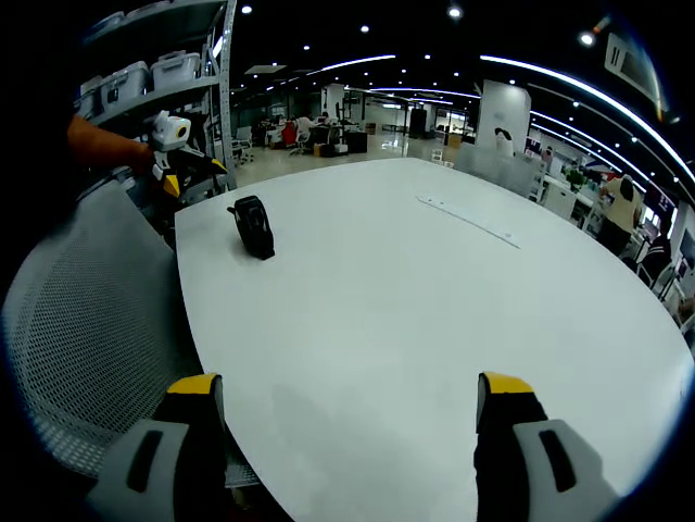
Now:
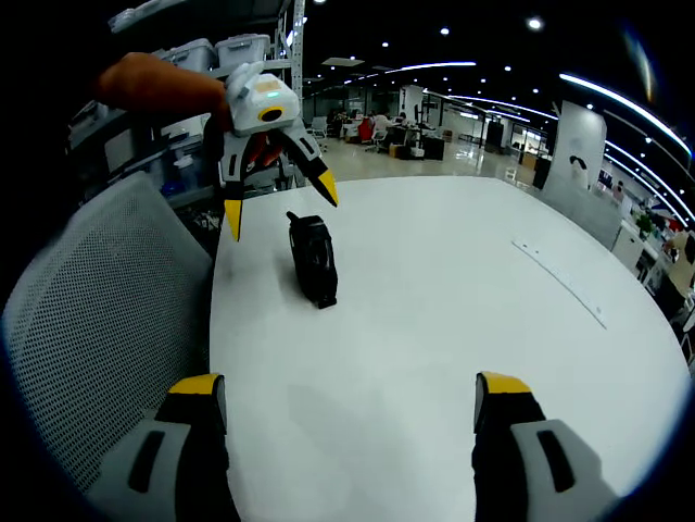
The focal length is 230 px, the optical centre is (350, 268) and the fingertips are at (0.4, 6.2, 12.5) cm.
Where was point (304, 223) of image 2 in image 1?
[243, 201]
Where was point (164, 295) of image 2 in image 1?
[140, 279]
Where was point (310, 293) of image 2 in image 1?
[254, 251]
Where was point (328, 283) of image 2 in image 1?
[267, 240]
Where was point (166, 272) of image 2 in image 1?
[140, 260]
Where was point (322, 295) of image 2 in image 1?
[264, 251]
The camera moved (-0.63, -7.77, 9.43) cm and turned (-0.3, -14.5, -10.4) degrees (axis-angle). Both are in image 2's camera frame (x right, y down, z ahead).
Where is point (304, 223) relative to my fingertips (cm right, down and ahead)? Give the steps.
Same point in image 1: (243, 201)
Lens distortion: too large to triangulate
Depth by eye ≈ 26.8 cm
Right of the camera ≈ -5.6 cm
Down from the camera ≈ -5.5 cm
Offset = (right, down, depth) − fingertips = (-5.6, -5.5, 26.8) − (0.4, 6.2, 12.5) = (-6.0, -11.7, 14.3) cm
Would the fingertips close on that exact spot? no
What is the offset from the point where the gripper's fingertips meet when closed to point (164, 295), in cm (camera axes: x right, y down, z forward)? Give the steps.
Same point in image 1: (140, 279)
Lens distortion: too large to triangulate
Depth by eye ≈ 20.9 cm
Right of the camera ≈ -22.5 cm
Down from the camera ≈ 3.2 cm
Offset = (right, down, depth) − fingertips = (-22.5, 3.2, 20.9) − (0.4, 6.2, 12.5) = (-22.9, -3.0, 8.4) cm
Would the fingertips close on that exact spot? no
